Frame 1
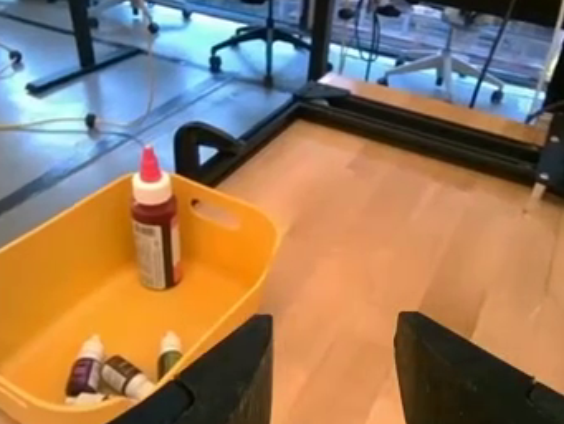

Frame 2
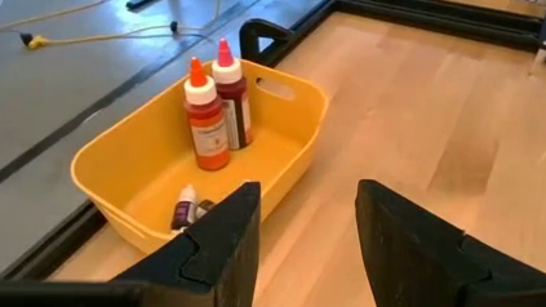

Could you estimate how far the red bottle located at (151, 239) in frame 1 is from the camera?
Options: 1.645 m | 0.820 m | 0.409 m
0.409 m
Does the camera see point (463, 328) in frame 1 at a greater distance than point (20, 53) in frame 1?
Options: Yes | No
No
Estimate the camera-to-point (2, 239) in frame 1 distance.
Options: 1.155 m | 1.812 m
1.812 m
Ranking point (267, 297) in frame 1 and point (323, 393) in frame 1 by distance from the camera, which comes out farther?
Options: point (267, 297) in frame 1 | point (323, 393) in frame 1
point (267, 297) in frame 1
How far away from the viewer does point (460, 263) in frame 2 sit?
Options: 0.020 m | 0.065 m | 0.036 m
0.065 m
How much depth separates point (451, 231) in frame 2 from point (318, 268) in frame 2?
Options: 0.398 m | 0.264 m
0.264 m
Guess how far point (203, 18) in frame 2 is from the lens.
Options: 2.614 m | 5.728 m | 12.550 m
2.614 m
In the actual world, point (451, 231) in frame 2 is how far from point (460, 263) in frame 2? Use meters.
0.013 m
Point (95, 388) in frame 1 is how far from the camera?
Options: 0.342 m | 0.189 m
0.342 m
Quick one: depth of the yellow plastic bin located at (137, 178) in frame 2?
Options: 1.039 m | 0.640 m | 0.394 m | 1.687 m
0.394 m
